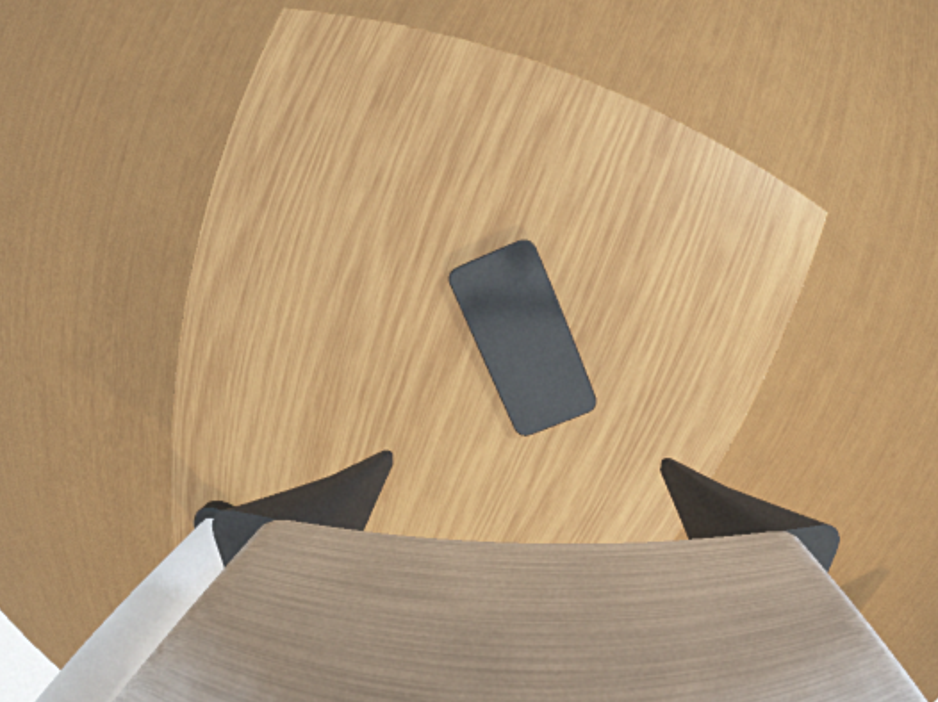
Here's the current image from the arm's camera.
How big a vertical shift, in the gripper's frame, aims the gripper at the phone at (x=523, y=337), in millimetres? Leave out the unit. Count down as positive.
-11
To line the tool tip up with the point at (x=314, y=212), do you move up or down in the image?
up
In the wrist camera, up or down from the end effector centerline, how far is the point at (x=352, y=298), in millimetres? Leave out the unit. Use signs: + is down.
-43
